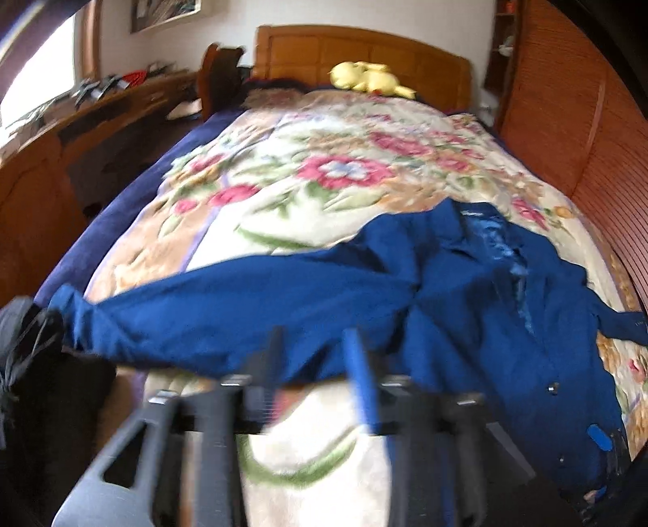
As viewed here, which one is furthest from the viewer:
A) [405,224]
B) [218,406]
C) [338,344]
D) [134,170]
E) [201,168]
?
[134,170]

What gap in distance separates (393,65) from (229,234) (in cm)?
154.4

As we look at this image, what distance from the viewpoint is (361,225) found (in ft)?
1.185

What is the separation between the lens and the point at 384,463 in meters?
0.151

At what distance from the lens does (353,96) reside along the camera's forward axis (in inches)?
41.11

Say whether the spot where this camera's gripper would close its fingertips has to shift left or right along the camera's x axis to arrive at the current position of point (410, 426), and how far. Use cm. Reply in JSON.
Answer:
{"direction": "right", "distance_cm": 2.7}

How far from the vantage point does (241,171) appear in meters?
0.471

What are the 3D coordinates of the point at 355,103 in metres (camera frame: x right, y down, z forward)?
(0.191, -0.842, 1.017)

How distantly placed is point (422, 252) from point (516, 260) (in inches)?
6.93

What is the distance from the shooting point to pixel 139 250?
0.295 meters

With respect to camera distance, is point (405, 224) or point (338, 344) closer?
point (338, 344)

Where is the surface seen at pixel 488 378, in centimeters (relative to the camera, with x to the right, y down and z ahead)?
(16.7, 10.2, 18.5)

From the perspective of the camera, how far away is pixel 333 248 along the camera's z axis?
27.0 centimetres

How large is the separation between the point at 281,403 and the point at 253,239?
0.213 m

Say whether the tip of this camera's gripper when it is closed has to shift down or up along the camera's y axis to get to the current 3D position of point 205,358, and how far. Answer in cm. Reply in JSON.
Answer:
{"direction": "down", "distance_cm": 3.8}

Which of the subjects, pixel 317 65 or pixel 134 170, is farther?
pixel 317 65

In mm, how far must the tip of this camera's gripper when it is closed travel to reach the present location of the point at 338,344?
76

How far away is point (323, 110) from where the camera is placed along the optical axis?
3.009ft

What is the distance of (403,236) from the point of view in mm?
310

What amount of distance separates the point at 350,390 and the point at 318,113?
39.41 inches

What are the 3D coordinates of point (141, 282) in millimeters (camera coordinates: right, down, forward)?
(-223, 11, 260)

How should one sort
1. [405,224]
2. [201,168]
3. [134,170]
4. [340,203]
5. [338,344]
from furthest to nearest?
[134,170], [201,168], [340,203], [405,224], [338,344]

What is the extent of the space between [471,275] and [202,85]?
3.412 feet

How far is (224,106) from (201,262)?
0.981 meters

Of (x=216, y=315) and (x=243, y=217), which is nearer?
(x=216, y=315)

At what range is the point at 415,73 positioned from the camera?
1.090m

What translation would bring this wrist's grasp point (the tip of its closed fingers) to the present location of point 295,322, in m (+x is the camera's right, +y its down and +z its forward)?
(-0.018, 0.008, 0.086)
